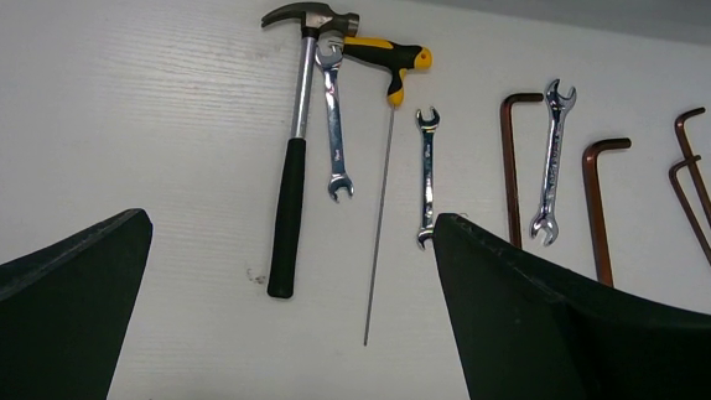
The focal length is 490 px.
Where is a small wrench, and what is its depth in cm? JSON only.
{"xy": [330, 65], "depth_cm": 40.9}
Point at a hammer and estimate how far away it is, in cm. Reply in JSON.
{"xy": [318, 19], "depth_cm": 39.9}
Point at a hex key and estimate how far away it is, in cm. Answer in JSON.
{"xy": [616, 143], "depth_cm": 43.4}
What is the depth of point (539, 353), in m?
0.083
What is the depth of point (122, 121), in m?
0.385
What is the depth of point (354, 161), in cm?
40.6
